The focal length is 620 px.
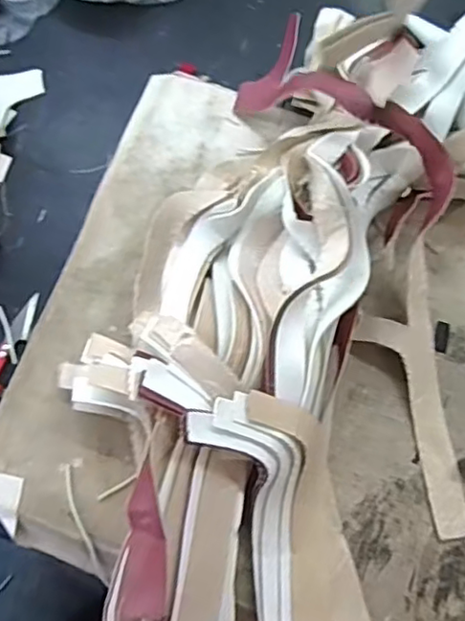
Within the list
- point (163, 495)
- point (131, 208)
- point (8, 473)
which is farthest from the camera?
point (131, 208)

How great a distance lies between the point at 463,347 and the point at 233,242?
0.155m

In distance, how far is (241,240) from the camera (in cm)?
36.2

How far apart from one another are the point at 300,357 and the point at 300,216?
0.248 feet

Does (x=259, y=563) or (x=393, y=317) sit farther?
(x=393, y=317)

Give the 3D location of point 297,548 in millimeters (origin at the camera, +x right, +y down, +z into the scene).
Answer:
(35, 127, 332)

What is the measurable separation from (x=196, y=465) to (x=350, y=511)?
9.6 centimetres

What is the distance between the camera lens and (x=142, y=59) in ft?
1.524

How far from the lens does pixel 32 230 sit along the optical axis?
1.387 feet

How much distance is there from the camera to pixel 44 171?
43.2 centimetres

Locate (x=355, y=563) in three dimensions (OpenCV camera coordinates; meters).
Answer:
(0.069, 0.139, 0.342)

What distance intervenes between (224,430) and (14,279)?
0.190 metres

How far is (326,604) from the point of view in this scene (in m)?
0.325

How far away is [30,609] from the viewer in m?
0.463

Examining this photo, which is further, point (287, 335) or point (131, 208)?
point (131, 208)

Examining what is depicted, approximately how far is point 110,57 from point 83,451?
0.942 feet

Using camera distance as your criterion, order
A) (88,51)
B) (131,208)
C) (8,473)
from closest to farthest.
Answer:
(8,473) → (131,208) → (88,51)

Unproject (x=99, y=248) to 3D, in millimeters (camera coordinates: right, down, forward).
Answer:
(-82, -38, 391)

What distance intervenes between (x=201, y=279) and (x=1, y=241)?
151mm

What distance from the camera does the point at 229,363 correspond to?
1.070ft

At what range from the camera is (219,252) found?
0.363m

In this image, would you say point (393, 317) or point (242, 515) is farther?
point (393, 317)

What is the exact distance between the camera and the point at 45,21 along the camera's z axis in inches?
18.47
